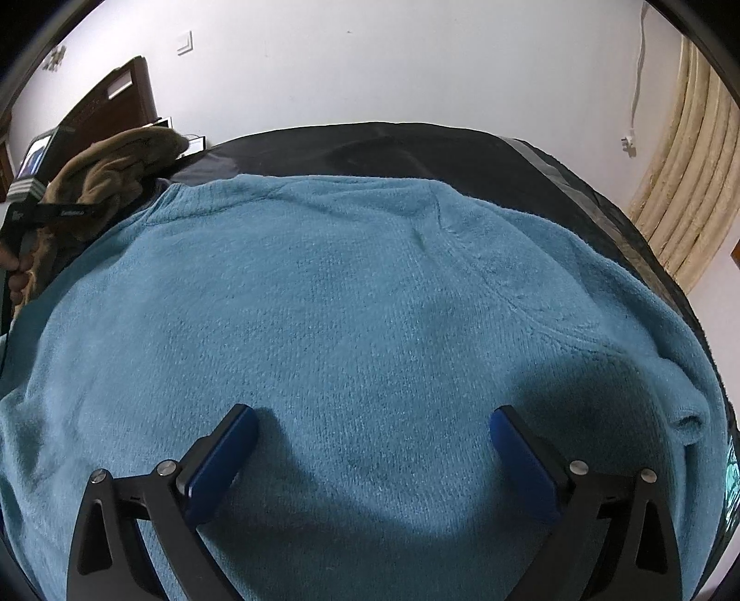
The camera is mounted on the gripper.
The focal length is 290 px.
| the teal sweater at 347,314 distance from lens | 13 centimeters |
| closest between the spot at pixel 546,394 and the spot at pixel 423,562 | the spot at pixel 423,562 |
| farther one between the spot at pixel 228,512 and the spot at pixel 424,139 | the spot at pixel 424,139 |
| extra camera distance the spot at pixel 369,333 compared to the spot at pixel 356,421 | 2 centimeters |
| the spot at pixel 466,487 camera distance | 9 centimeters |
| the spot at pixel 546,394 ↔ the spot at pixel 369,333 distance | 9 centimeters |
